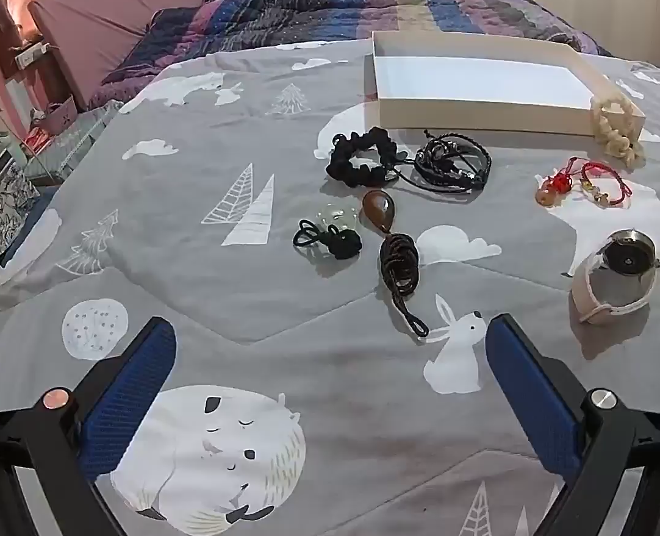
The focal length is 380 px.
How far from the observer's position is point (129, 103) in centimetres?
47.0

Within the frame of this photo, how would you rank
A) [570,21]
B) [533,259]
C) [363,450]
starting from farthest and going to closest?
[570,21], [533,259], [363,450]

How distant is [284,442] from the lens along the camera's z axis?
0.18 m

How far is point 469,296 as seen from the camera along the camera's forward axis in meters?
0.23

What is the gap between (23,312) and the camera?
0.788 feet

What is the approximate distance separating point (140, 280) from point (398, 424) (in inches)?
8.01

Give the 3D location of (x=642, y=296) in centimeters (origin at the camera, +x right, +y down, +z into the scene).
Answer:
(22.7, 3.0, 20.5)

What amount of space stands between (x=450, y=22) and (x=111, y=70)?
148.4cm

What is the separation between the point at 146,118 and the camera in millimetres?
429

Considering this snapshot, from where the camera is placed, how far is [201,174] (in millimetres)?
333

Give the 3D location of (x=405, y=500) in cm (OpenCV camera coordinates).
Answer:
(3.6, 11.6, 15.8)

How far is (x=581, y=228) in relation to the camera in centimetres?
25.2

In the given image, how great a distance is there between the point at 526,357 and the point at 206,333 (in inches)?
7.56

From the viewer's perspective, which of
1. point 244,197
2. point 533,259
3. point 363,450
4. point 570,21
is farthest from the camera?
point 570,21

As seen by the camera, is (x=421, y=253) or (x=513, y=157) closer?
(x=421, y=253)

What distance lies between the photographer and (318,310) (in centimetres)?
23.4

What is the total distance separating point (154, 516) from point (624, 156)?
0.49 m

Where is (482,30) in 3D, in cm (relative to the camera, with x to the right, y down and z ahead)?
(57.7, -86.1, 111.7)

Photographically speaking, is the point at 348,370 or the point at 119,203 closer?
the point at 348,370

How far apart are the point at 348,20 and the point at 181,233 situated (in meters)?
1.42

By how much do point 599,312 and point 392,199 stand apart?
0.17 metres

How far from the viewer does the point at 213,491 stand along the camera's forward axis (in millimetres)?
167

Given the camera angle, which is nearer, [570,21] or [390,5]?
[390,5]
